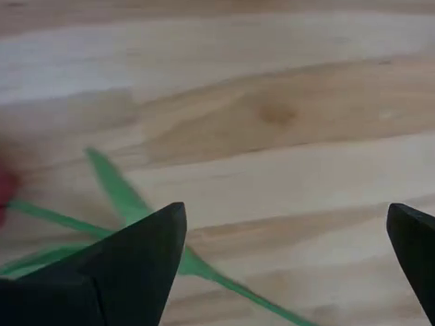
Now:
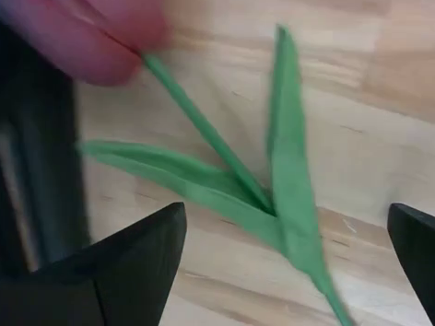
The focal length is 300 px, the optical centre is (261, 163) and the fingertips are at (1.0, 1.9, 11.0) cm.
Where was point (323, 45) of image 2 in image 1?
[118, 148]
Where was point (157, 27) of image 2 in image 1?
[7, 181]
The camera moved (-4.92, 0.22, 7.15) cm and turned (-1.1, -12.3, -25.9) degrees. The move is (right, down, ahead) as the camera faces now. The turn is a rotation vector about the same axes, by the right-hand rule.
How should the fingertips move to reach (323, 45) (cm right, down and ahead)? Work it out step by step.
Match in image 1: (118, 148)
Lens distortion: small
Corrected for the turn = (118, 148) rotated by (1.1, 12.3, 25.9) degrees = (209, 100)
Disparity in x = 209 - 323 = -114 px
Pixels from centre = 209 - 261 = -52 px
Depth = (focal length · move right - pixels from centre · move ahead) / disparity = (300 · (-4.92) - (-52) · 7.15) / (-114) = (-1476 - (-371.8)) / (-114) = -1104.2 / (-114) = 9.7 cm
Right of the camera = (x - centre x) · depth / focal length = (323 - 261) · 9.7 / 300 = 2.0 cm
Down from the camera = (y - centre y) · depth / focal length = (45 - 163) · 9.7 / 300 = -3.8 cm
From the fingertips = (right, down, depth) - fingertips = (2.0, -3.8, 9.7) - (1.0, 1.9, 11.0) = (1.0, -5.7, -1.3) cm
Between the fingers? no
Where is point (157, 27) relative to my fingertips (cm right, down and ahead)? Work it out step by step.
Match in image 1: (7, 181)
Lens distortion: small
Corrected for the turn = (7, 181) rotated by (1.1, 12.3, 25.9) degrees = (115, 89)
Disparity in y = 89 - 27 = 62 px
Pixels from centre = 89 - 163 = -74 px
Depth = (focal length · move down - pixels from centre · move ahead) / disparity = (300 · 0.22 - (-74) · 7.15) / 62 = (66 - (-529.1)) / 62 = 595.1 / 62 = 9.6 cm
Right of the camera = (x - centre x) · depth / focal length = (157 - 261) · 9.6 / 300 = -3.3 cm
Down from the camera = (y - centre y) · depth / focal length = (27 - 163) · 9.6 / 300 = -4.4 cm
From the fingertips = (right, down, depth) - fingertips = (-3.3, -4.4, 9.6) - (1.0, 1.9, 11.0) = (-4.3, -6.3, -1.4) cm
Between the fingers? no
